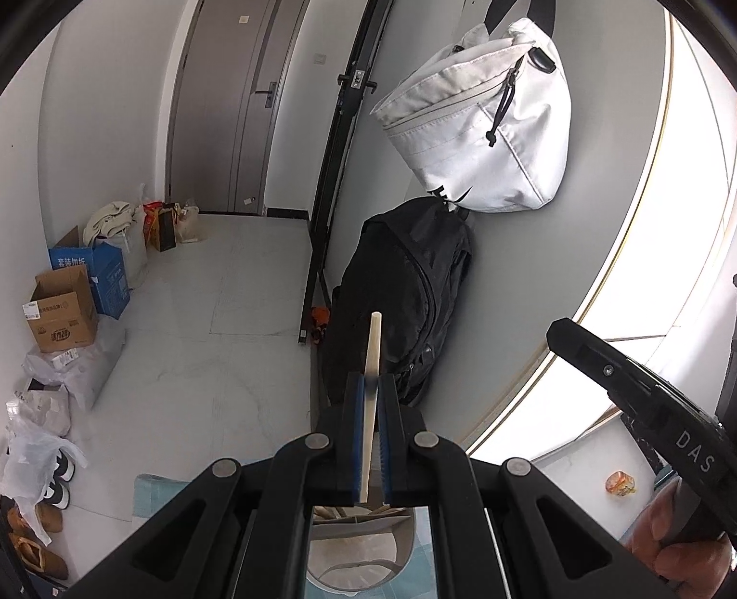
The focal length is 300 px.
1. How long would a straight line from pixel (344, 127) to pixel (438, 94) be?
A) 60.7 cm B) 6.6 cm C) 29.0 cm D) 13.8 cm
A
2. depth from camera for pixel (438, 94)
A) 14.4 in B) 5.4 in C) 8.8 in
C
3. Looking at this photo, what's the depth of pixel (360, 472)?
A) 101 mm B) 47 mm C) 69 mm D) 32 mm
C
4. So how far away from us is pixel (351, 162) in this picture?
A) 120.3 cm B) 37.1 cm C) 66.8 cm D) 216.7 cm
A
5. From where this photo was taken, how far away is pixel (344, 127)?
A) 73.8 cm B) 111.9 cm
A
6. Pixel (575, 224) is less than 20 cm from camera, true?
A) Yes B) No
B
